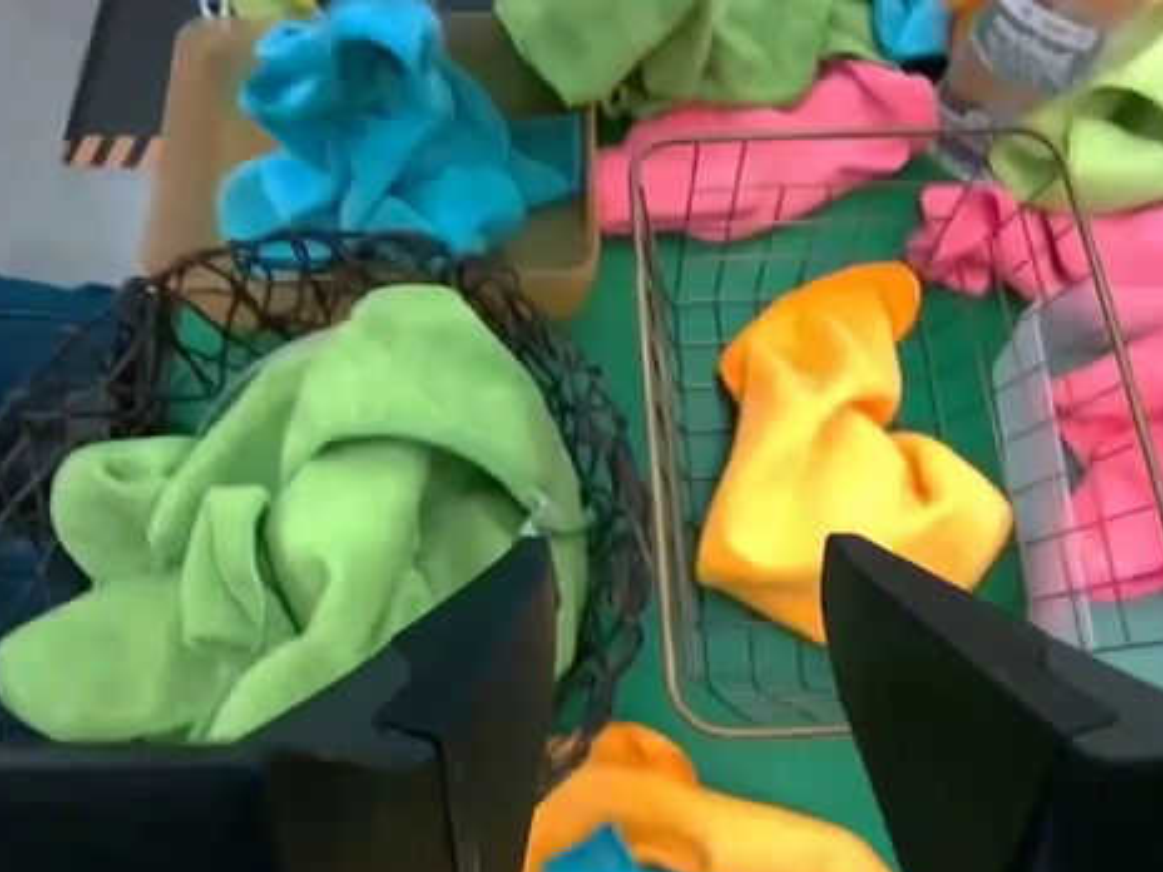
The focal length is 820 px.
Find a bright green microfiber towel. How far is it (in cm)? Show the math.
Pixel: (269, 537)
Edges: (76, 560), (570, 461)
Span in the image = √((570 - 76)² + (560 - 461)²) = 504 px
Real span ≈ 21.9 cm
Distance = focal length × real span / span in the image = 820 × 21.9 / 504 = 35.6 cm
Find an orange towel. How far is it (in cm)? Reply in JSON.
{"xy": [825, 477], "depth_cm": 40.4}
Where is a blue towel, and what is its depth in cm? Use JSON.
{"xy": [402, 159], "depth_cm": 43.8}
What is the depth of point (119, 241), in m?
1.45
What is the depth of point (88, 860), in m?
0.04
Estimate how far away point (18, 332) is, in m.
0.61
